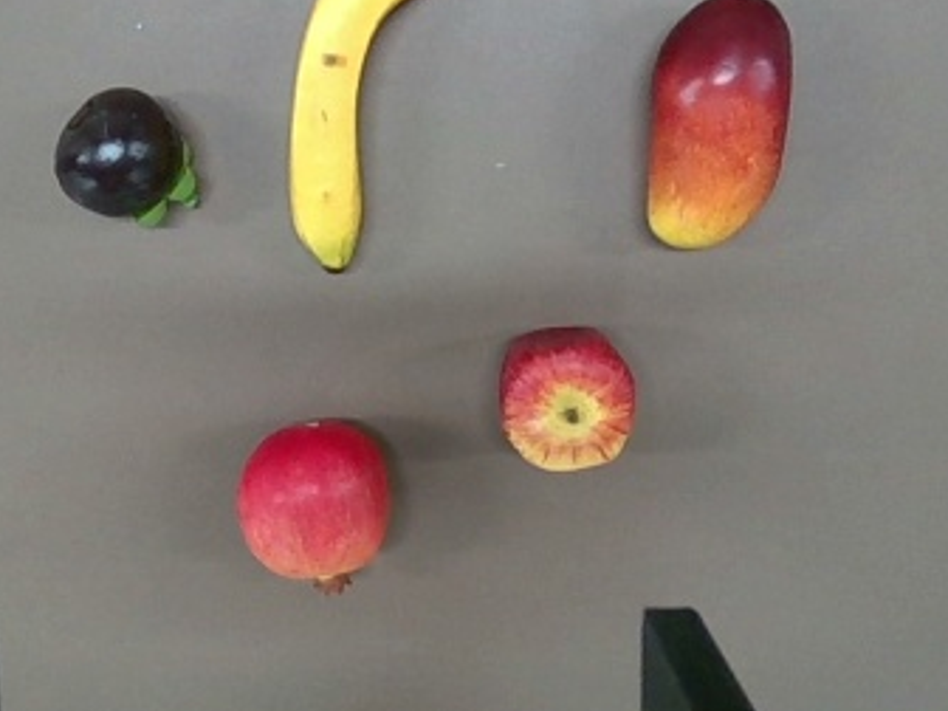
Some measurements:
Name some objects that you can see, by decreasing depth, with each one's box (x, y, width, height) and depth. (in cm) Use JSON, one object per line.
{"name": "red pomegranate", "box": [237, 418, 155, 177], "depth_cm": 52.0}
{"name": "red apple", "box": [499, 327, 136, 144], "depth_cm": 51.1}

